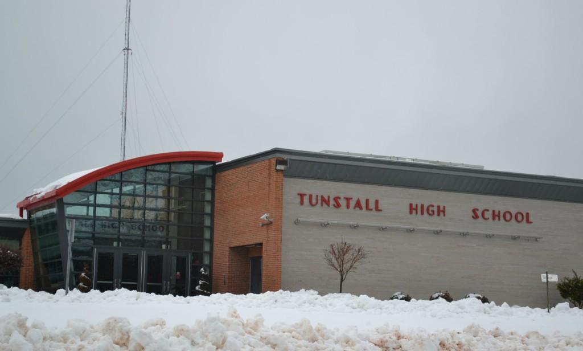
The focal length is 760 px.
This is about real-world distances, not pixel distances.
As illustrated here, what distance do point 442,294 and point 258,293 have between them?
7897 mm

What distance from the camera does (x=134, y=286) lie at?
33.6 m

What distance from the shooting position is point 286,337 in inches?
488

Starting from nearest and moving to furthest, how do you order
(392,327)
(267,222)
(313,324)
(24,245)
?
(392,327) → (313,324) → (267,222) → (24,245)

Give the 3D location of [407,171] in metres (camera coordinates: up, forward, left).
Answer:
(0.19, 34.62, -5.25)

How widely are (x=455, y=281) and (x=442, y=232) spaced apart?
228 centimetres

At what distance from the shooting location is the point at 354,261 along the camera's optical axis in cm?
3181

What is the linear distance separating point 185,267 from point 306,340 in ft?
74.1

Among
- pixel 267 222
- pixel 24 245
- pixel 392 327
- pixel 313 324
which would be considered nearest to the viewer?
pixel 392 327

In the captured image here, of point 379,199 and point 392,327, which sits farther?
point 379,199

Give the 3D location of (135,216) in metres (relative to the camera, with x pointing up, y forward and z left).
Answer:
(-1.81, 33.97, 6.95)

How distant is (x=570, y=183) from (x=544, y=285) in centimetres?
554

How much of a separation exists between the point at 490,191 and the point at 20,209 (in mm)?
23214

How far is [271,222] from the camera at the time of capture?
31484mm

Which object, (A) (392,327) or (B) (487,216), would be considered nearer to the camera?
(A) (392,327)

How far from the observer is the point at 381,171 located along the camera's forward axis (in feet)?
112

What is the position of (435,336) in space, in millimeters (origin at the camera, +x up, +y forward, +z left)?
(-2946, 13992, -2633)

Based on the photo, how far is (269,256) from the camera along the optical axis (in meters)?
31.3

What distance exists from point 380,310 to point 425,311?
1.37 meters

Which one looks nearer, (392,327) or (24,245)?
(392,327)

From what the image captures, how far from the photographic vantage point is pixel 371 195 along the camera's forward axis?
3381 centimetres

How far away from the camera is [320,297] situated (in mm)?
26203

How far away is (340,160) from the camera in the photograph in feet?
109
